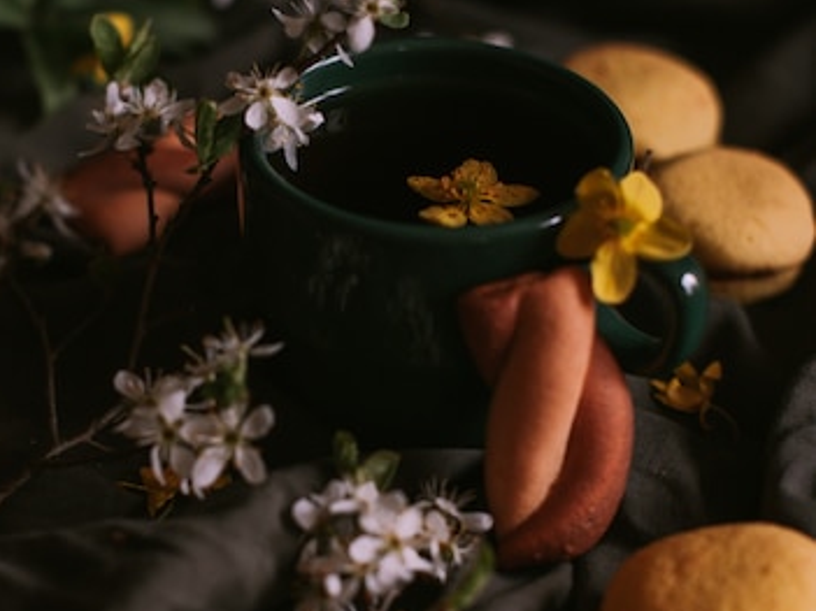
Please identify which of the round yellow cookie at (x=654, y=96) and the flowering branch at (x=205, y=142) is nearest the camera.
The flowering branch.
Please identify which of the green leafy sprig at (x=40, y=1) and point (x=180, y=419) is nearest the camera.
Point (x=180, y=419).
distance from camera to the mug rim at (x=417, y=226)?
Approx. 51.2 cm.
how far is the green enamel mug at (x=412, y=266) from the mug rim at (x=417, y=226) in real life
Approx. 0.8 cm.
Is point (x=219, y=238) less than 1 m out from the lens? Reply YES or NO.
YES.
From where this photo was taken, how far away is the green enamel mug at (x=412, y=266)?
Approx. 51.4 cm.
